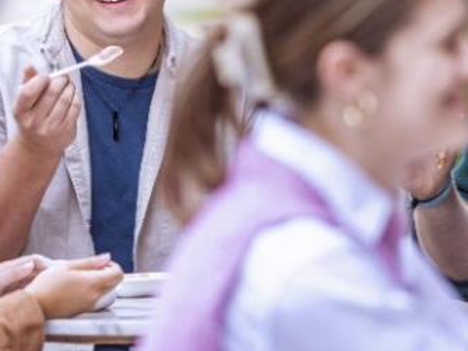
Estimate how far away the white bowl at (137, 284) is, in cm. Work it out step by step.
Endpoints: (116, 286), (163, 284)
True size: about 7.8 cm
Apparent size = sqrt((163 - 116)^2 + (286 - 284)^2) = 47 px
Focal length: about 3350 px
Depth = focal length * true size / apparent size = 3350 * 7.8 / 47 = 556.0 cm
